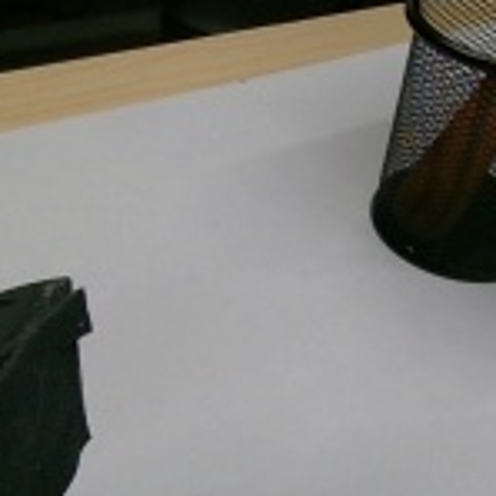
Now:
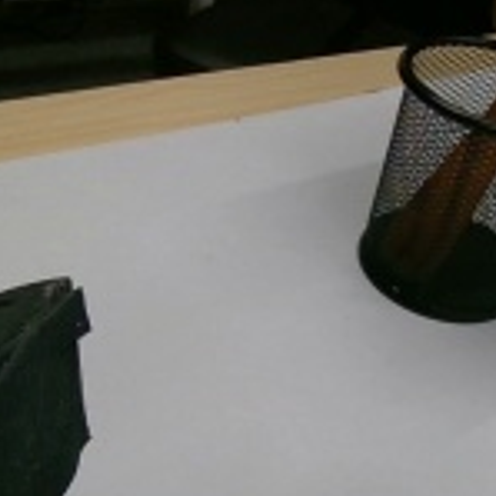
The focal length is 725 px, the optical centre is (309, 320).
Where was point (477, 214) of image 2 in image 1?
[494, 167]
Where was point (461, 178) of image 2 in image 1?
[476, 126]
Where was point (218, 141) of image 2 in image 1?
[223, 104]
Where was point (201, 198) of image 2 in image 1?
[206, 162]
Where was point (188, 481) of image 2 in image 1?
[197, 454]
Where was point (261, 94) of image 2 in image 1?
[268, 55]
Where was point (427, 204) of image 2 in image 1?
[441, 157]
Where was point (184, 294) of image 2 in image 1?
[190, 262]
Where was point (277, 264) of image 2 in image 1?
[287, 228]
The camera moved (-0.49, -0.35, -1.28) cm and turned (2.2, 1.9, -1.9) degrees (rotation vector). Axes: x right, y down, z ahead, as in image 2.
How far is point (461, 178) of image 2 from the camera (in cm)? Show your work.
Same point in image 1: (476, 126)
Lens distortion: small
Corrected for the turn = (476, 126) rotated by (-2.2, -1.9, 1.9) degrees = (455, 162)
Shift in y = 162 - 178 = -16 px
Pixels from centre = 162 - 320 = -158 px
Depth = (focal length × move down - pixels from centre × move ahead) / shift = (725 × (-0.35) - (-158) × (-1.28)) / (-16) = (-253.75 - 202.24) / (-16) = -455.99 / (-16) = 28.5 cm
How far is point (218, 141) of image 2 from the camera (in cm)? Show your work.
Same point in image 1: (223, 104)
Lens distortion: small
Corrected for the turn = (223, 104) rotated by (-2.2, -1.9, 1.9) degrees = (206, 130)
Shift in x = 206 - 218 = -12 px
Pixels from centre = 206 - 309 = -103 px
Depth = (focal length × move right - pixels from centre × move ahead) / shift = (725 × (-0.49) - (-103) × (-1.28)) / (-12) = (-355.25 - 131.84) / (-12) = -487.09 / (-12) = 40.6 cm
